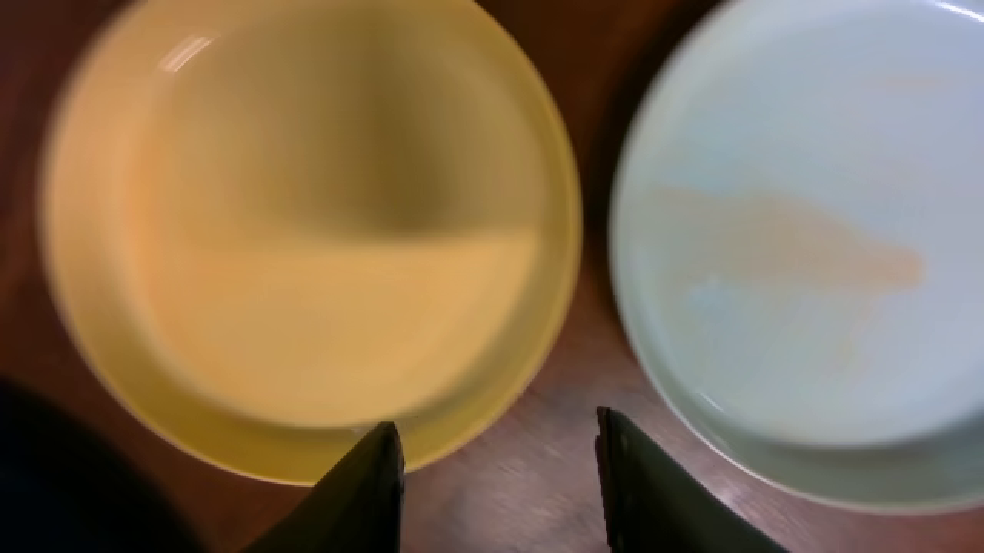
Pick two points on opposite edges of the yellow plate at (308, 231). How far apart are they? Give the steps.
True size ~ 19.3 cm
Edges: (40, 242), (580, 242)
Apparent size = 580 - 40 = 540 px
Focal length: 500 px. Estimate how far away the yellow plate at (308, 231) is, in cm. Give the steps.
Distance from the camera = focal length * true size / apparent size = 500 * 19.3 / 540 = 17.9 cm
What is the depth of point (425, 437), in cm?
18.5
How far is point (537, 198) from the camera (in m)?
0.18
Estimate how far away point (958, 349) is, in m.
0.18
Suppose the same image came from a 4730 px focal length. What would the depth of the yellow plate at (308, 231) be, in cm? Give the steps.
Distance from the camera = focal length * true size / apparent size = 4730 * 19.3 / 540 = 169.1 cm
